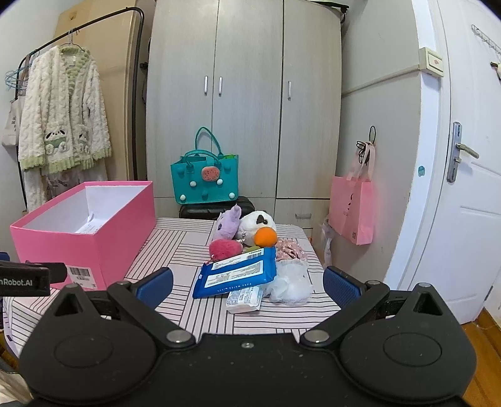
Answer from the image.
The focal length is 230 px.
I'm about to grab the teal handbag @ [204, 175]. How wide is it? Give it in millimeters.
Around 305 millimeters, I'd say.
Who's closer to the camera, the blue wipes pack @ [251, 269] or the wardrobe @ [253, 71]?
The nearer one is the blue wipes pack.
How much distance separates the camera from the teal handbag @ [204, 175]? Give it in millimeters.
Around 1001 millimeters.
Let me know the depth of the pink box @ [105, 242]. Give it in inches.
Somewhere near 11.3 inches.
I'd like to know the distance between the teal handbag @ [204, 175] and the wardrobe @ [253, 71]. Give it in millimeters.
The distance is about 606 millimeters.
